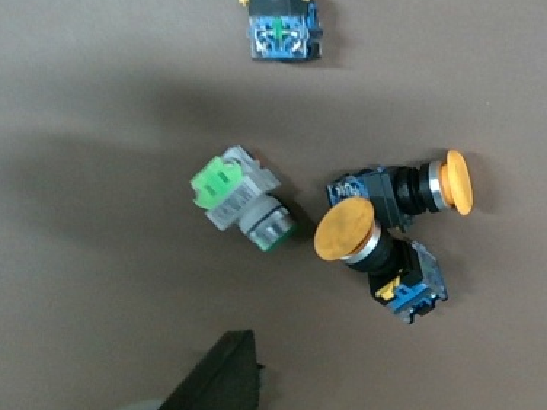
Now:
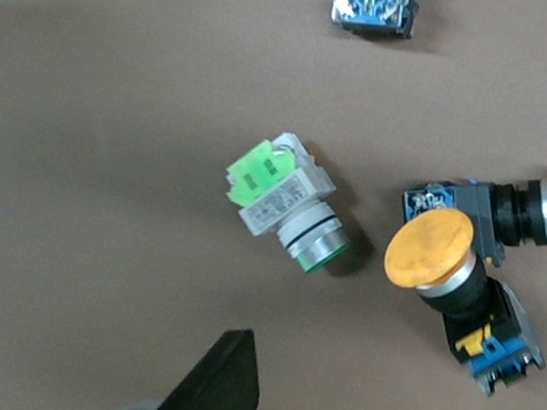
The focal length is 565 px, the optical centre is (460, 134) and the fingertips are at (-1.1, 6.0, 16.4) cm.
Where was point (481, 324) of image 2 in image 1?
[393, 276]
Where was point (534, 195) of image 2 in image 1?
[423, 176]
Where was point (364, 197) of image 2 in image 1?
[302, 186]
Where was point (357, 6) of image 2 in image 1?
[269, 44]
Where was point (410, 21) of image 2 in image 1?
[316, 46]
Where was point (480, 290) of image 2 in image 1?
[387, 252]
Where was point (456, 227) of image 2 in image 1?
[360, 213]
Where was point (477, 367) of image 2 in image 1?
[395, 306]
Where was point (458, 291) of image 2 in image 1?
[370, 256]
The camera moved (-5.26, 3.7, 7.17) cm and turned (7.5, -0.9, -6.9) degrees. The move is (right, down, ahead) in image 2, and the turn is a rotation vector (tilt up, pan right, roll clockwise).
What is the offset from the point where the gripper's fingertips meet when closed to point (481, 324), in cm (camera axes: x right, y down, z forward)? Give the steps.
Match in image 1: (393, 276)
Lens distortion: small
Corrected for the turn = (393, 276) rotated by (-7.5, 0.9, 6.9) degrees = (378, 348)
Shift in x = 378 - 481 = -103 px
Pixels from centre = 378 - 460 = -82 px
Depth = (focal length · move right - pixels from centre · move ahead) / shift = (565 · (-5.26) - (-82) · 7.17) / (-103) = (-2971.9 - (-587.94)) / (-103) = -2383.96 / (-103) = 23.1 cm
Right of the camera = (x - centre x) · depth / focal length = (481 - 460) · 23.1 / 565 = 0.9 cm
Down from the camera = (y - centre y) · depth / focal length = (324 - 134) · 23.1 / 565 = 7.8 cm
From the fingertips = (right, down, depth) - fingertips = (0.9, 7.8, 23.1) - (-1.1, 6.0, 16.4) = (2.0, 1.8, 6.7) cm
Is that point where the fingertips would close? no
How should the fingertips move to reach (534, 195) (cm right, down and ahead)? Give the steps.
Match in image 1: (423, 176)
Lens distortion: small
Corrected for the turn = (423, 176) rotated by (-7.5, 0.9, 6.9) degrees = (422, 247)
Shift in x = 422 - 534 = -112 px
Pixels from centre = 422 - 460 = -38 px
Depth = (focal length · move right - pixels from centre · move ahead) / shift = (565 · (-5.26) - (-38) · 7.17) / (-112) = (-2971.9 - (-272.46)) / (-112) = -2699.44 / (-112) = 24.1 cm
Right of the camera = (x - centre x) · depth / focal length = (534 - 460) · 24.1 / 565 = 3.2 cm
Down from the camera = (y - centre y) · depth / focal length = (195 - 134) · 24.1 / 565 = 2.6 cm
From the fingertips = (right, down, depth) - fingertips = (3.2, 2.6, 24.1) - (-1.1, 6.0, 16.4) = (4.3, -3.4, 7.7) cm
Is that point where the fingertips would close? no
